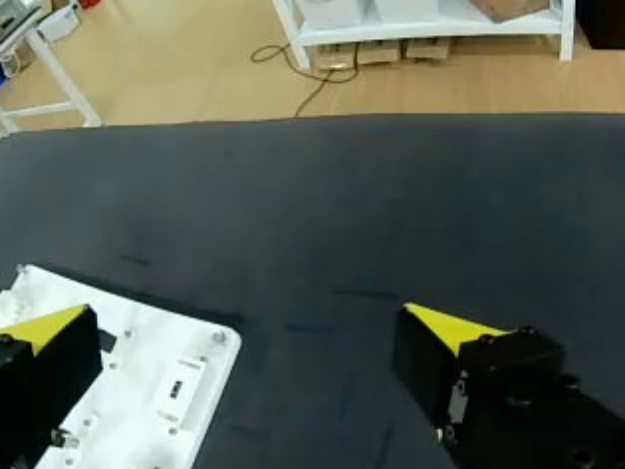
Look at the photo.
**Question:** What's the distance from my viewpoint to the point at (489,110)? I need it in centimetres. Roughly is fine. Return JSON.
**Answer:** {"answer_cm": 124}

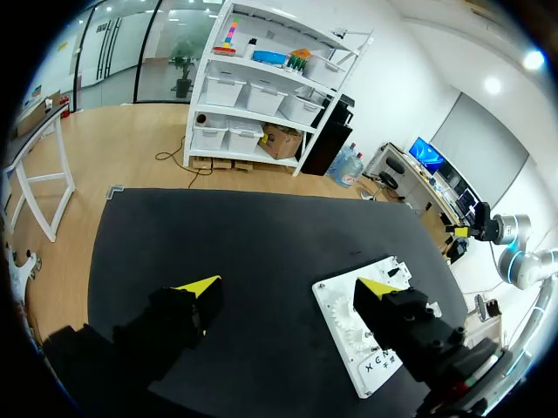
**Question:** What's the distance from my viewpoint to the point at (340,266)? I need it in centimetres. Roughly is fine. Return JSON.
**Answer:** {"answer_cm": 36}

